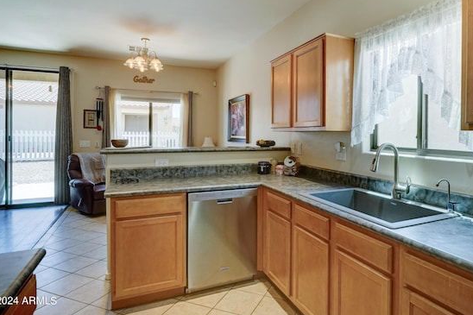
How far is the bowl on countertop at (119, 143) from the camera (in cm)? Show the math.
Endpoints: (110, 141), (128, 141)
Physical span ≈ 17.1 cm
Apparent span = 128 - 110 = 18 px
Focal length ≈ 290 px
Depth = focal length × physical span / apparent span = 290 × 17.1 / 18 = 275.5 cm
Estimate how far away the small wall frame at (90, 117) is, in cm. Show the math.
Endpoints: (90, 109), (90, 128)
Physical span ≈ 35.7 cm
Apparent span = 128 - 109 = 19 px
Depth = focal length × physical span / apparent span = 290 × 35.7 / 19 = 544.9 cm
